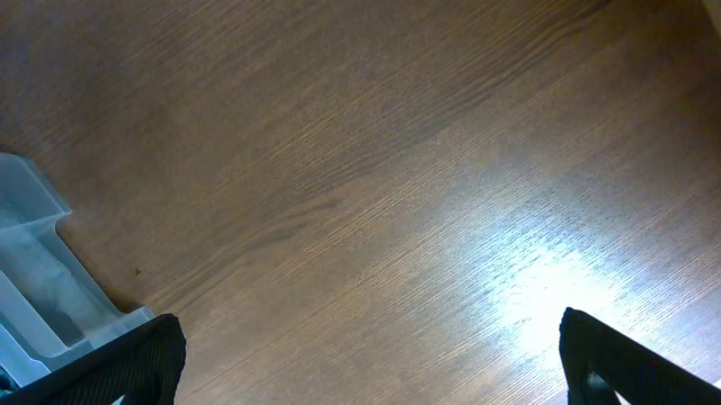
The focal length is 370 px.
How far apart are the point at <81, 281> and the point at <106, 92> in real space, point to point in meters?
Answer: approximately 0.164 meters
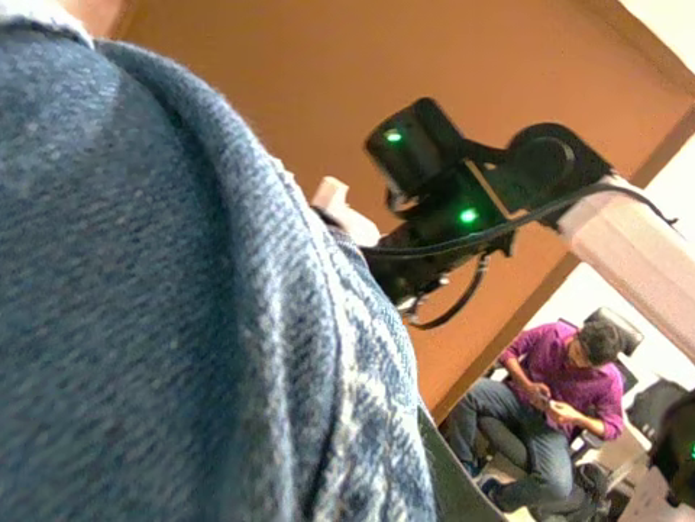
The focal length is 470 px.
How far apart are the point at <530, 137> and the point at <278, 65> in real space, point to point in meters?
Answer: approximately 0.539 meters
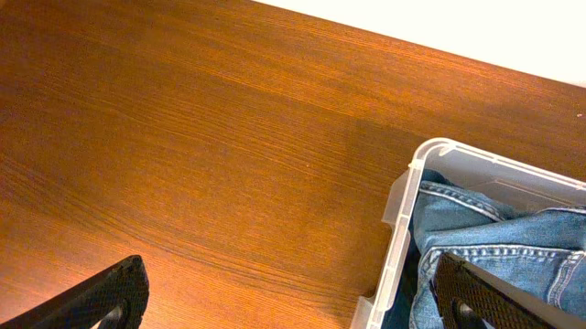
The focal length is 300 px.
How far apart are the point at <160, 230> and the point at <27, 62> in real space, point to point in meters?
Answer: approximately 0.359 meters
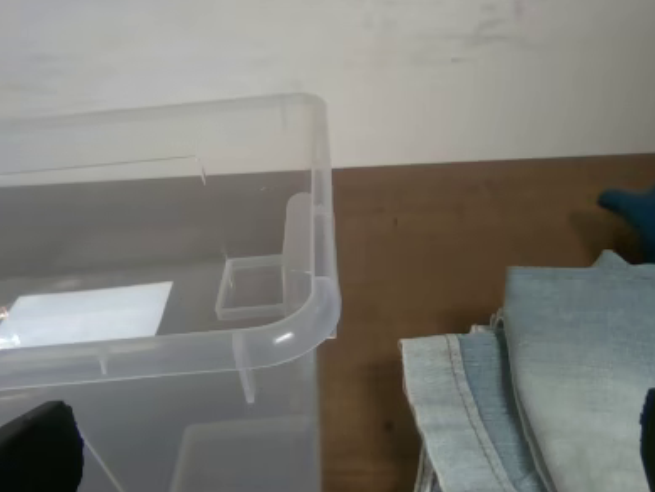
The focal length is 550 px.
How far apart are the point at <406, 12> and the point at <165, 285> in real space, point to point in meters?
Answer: approximately 0.357 meters
